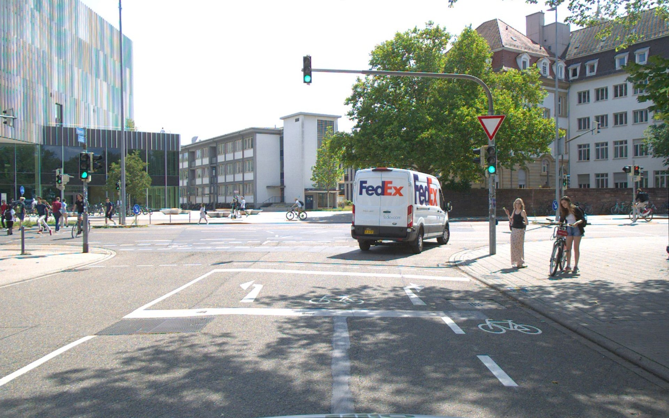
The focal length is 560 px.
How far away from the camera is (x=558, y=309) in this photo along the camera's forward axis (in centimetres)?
822

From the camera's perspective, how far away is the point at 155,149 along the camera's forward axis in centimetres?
7488

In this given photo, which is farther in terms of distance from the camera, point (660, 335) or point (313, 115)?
point (313, 115)

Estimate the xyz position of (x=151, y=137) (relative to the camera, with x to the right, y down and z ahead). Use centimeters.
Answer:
(-2497, -861, 7465)

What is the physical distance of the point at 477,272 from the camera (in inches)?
506

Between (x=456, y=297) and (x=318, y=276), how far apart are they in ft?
11.4

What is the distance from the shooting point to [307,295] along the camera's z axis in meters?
9.35

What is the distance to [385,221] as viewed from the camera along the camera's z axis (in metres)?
16.9

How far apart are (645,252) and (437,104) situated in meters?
33.0

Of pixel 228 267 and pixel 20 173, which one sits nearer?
pixel 228 267

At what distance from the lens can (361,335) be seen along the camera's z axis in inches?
262

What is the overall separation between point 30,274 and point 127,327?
26.1 ft

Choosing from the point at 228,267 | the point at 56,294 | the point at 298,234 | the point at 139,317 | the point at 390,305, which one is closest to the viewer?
the point at 139,317

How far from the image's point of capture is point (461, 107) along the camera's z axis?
44.9 m

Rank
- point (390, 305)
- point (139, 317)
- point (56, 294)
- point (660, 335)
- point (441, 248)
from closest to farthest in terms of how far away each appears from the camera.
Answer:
point (660, 335)
point (139, 317)
point (390, 305)
point (56, 294)
point (441, 248)

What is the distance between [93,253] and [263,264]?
8.00 m

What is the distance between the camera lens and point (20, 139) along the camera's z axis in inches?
2472

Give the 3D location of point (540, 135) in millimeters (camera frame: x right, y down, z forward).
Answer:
(16106, -5366, 45089)

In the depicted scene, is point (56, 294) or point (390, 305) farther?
point (56, 294)

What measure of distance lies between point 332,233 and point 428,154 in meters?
19.1

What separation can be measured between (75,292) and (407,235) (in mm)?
9286

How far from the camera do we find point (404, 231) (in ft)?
54.8

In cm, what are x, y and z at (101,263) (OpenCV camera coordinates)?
(-682, 157, 1607)
